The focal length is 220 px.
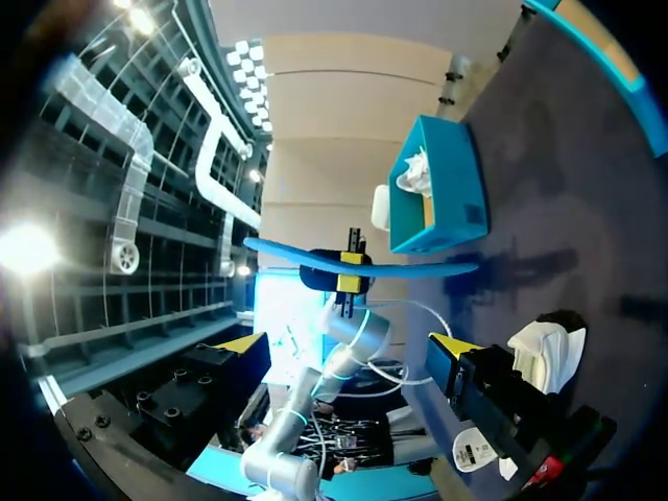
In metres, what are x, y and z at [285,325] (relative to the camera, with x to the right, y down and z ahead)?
(-0.559, 0.602, 1.817)

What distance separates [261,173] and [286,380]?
514.9 centimetres

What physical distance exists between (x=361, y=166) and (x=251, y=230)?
4444 millimetres

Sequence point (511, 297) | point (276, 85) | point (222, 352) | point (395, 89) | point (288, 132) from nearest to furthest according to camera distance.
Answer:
1. point (222, 352)
2. point (511, 297)
3. point (276, 85)
4. point (395, 89)
5. point (288, 132)

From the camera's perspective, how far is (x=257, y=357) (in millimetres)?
90

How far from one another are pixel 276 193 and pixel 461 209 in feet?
6.634

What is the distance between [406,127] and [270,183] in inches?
62.84

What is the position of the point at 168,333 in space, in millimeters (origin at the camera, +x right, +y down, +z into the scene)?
(-3840, 1634, 3293)

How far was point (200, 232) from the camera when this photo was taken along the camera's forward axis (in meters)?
4.333

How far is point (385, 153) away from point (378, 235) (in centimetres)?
91.9

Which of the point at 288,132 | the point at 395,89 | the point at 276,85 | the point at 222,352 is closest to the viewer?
the point at 222,352

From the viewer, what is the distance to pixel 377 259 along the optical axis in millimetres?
2153

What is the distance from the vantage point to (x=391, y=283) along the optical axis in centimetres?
214.4

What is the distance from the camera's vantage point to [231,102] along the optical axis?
366.7cm

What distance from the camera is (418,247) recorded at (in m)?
0.627

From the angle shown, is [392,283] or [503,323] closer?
[503,323]

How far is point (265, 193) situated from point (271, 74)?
48.66 inches

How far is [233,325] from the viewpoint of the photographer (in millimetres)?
4927

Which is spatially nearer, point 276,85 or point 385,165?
point 276,85

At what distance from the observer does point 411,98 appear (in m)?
1.749

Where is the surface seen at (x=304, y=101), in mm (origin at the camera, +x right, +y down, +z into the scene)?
(-440, -1527, 1745)

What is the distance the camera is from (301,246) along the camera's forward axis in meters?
2.101
